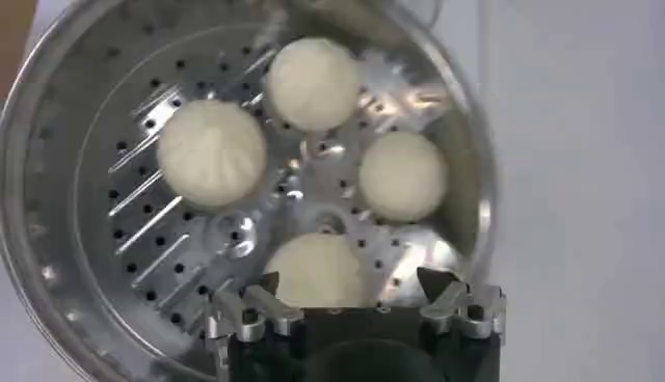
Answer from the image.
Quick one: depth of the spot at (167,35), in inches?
9.9 in

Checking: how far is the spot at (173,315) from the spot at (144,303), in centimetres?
2.0 cm

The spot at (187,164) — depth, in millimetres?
213 mm

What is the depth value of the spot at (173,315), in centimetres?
23.0 cm

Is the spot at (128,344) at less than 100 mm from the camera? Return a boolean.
false

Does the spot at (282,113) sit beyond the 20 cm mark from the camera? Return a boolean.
true

